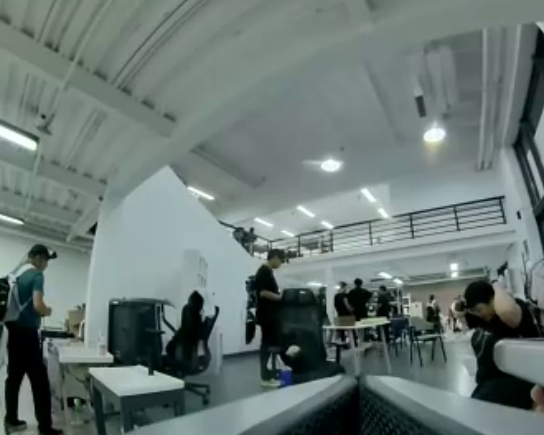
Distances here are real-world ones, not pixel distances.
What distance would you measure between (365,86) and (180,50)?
16.203ft

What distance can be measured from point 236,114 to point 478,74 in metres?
5.366

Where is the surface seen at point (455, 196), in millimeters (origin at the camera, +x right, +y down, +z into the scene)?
(5112, -756, 5859)

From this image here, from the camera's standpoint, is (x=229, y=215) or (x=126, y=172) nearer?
(x=126, y=172)

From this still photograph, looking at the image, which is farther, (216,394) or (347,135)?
(347,135)

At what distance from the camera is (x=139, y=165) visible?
9.083ft

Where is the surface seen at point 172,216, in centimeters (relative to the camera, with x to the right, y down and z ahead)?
(-174.1, -3.6, 452.8)

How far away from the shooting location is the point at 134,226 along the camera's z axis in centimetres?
373.2

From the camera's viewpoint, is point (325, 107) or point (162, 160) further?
point (325, 107)

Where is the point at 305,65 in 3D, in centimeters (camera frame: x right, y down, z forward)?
(16.7, -99.4, 154.2)

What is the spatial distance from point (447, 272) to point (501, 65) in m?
5.978

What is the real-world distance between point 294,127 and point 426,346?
6528 millimetres

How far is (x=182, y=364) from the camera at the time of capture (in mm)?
2301

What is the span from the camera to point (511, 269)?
420.6 centimetres

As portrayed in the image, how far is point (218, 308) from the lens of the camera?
2756 mm

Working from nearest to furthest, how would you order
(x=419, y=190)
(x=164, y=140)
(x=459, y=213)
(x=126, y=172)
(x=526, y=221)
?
(x=164, y=140) < (x=126, y=172) < (x=526, y=221) < (x=459, y=213) < (x=419, y=190)

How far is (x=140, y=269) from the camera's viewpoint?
11.923ft

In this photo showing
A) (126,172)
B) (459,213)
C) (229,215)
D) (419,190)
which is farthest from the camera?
(229,215)

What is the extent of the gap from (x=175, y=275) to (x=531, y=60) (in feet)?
23.063

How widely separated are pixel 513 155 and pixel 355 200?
4.915m

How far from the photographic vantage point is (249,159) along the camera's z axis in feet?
27.623

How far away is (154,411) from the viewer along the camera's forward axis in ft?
6.564

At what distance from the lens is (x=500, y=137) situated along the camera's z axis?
427.7 centimetres
